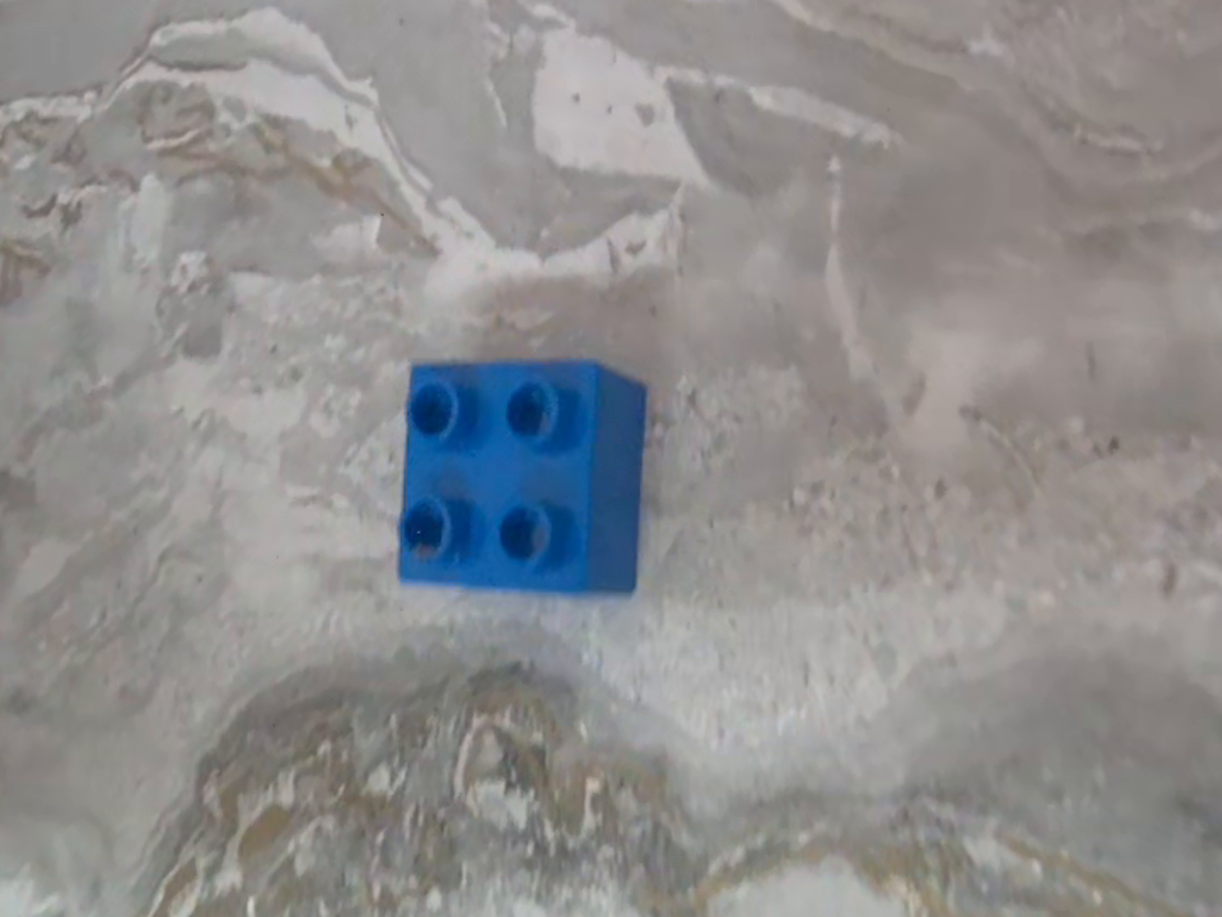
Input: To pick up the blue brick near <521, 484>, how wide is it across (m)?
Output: 0.037 meters.
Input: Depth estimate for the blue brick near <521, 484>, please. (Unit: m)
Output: 0.168 meters.
